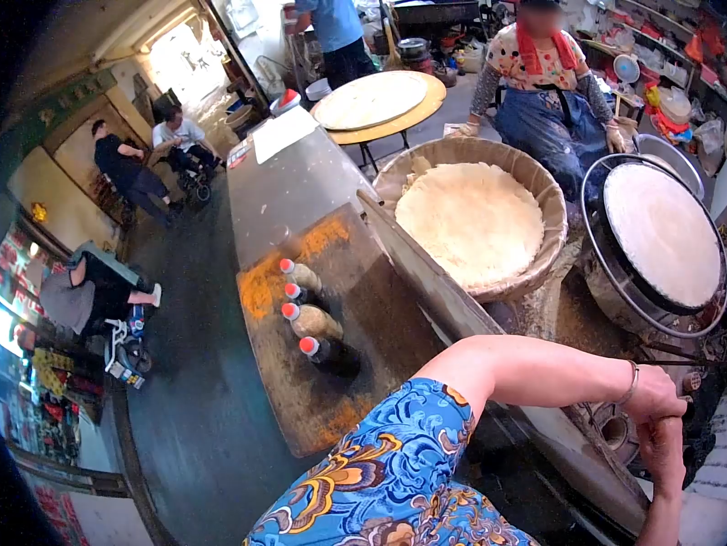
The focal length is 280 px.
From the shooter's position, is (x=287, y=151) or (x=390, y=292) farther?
(x=287, y=151)

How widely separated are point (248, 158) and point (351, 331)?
114.0 centimetres

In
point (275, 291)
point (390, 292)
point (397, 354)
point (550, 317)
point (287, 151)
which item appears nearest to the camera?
point (397, 354)

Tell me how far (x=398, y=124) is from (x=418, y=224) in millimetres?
471

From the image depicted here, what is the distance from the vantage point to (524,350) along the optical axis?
24.8cm

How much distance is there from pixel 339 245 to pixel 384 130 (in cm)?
68.1

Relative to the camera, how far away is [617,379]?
8.12 inches

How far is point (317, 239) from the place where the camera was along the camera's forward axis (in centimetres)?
80.2

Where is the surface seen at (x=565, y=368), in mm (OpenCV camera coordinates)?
(212, 104, 228)

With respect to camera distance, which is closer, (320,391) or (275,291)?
(320,391)

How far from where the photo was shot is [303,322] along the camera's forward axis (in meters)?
0.537

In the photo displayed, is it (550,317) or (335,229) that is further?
(550,317)

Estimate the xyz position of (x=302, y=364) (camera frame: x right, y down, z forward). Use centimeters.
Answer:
(-15.1, 22.1, 64.4)

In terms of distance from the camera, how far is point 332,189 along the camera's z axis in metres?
0.958

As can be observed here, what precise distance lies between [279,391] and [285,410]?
50mm

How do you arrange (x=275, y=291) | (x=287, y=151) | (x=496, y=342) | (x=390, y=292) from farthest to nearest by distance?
1. (x=287, y=151)
2. (x=275, y=291)
3. (x=390, y=292)
4. (x=496, y=342)

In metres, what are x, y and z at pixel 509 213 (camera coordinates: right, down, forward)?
(0.583, -0.243, 1.001)

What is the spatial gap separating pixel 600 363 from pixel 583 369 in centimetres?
3.4

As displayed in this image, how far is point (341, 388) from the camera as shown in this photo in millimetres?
592

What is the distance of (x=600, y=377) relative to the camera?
0.215 m

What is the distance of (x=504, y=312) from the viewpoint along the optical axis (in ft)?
3.763

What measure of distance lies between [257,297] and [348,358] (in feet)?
1.121

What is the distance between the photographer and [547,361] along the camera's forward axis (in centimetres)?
23.4
